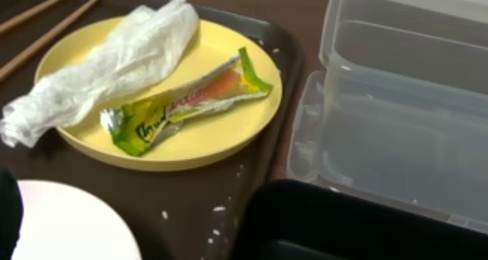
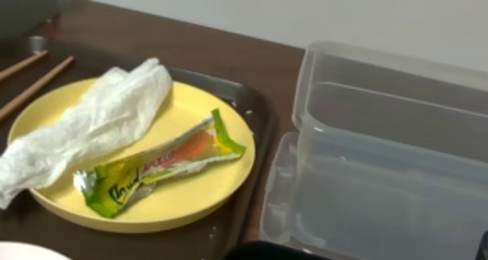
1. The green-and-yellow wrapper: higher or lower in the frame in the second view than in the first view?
lower
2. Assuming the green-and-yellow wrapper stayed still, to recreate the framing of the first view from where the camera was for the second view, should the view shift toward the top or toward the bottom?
toward the bottom
